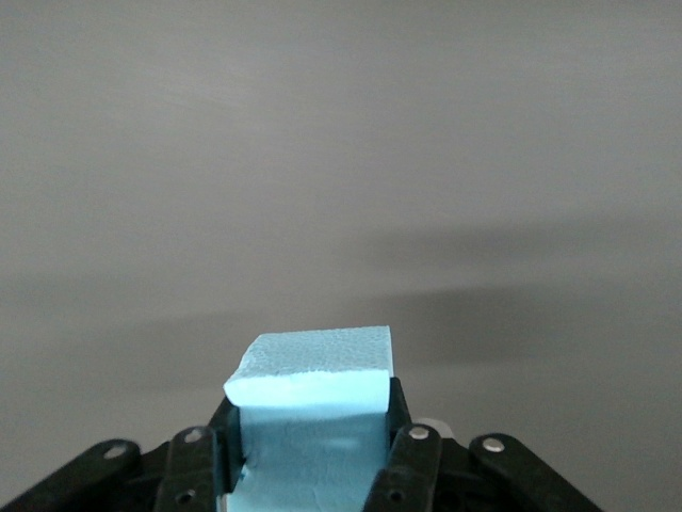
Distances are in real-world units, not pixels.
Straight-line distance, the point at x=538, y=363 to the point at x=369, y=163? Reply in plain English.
About 23.3 centimeters.

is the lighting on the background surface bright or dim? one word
dim

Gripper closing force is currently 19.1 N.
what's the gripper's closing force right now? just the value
19.1 N

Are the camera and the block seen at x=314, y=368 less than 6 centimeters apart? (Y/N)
N

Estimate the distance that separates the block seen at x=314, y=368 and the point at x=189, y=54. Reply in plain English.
Looks like 29.0 centimeters.

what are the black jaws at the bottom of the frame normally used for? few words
gripping and holding objects

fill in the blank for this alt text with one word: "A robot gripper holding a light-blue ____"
block

